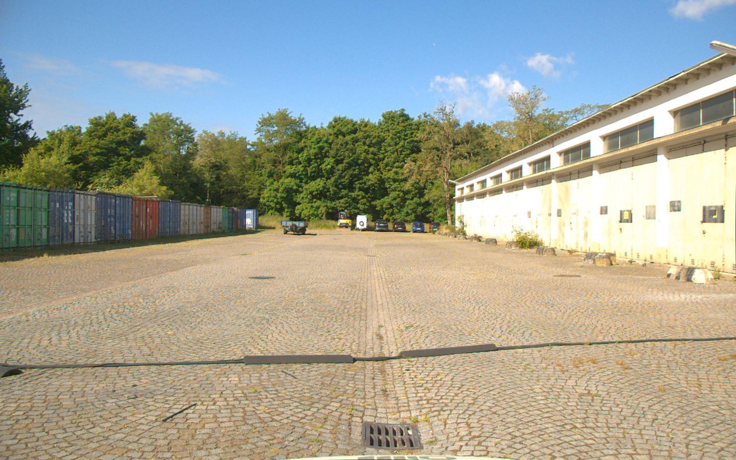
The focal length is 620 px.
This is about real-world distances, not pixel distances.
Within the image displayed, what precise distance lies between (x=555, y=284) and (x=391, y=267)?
24.1 feet

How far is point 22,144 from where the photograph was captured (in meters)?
55.3

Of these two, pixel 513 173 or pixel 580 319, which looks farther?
pixel 513 173

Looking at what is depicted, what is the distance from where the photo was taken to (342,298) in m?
12.2

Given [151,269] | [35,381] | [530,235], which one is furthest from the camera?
[530,235]

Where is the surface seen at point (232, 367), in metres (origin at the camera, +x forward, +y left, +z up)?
(6.50, 1.49, -1.42)

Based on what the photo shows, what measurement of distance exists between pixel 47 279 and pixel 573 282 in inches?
509

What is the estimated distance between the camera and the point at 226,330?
8517 millimetres

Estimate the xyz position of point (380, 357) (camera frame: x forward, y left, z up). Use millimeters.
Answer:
(7363, -79, -1484)

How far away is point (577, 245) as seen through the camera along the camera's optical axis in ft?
96.0

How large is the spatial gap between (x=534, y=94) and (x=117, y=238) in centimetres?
5342

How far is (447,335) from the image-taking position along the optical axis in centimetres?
848

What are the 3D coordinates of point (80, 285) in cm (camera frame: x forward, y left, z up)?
(1456, 691, -132)

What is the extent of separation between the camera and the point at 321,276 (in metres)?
17.2

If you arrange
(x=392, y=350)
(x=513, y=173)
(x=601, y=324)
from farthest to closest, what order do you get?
(x=513, y=173) > (x=601, y=324) > (x=392, y=350)

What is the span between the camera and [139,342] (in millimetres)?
7722

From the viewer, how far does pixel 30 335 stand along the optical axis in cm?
824

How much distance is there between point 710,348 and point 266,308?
6.73 m

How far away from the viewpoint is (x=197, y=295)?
1241 centimetres

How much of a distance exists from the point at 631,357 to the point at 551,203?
27.5 meters

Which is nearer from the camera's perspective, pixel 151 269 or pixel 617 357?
pixel 617 357

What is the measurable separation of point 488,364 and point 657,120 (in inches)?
675

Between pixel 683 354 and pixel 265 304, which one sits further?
pixel 265 304
